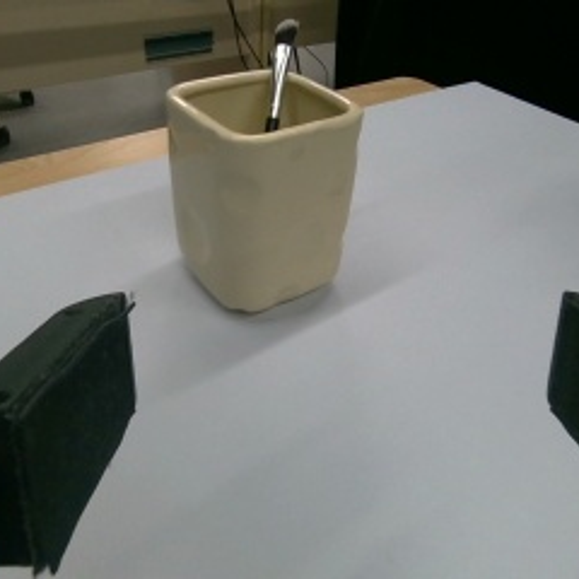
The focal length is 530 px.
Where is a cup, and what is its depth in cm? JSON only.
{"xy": [264, 206], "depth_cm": 24.5}
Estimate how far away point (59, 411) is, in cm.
7.1
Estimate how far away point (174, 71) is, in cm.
209.0
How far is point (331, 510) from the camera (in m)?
0.212
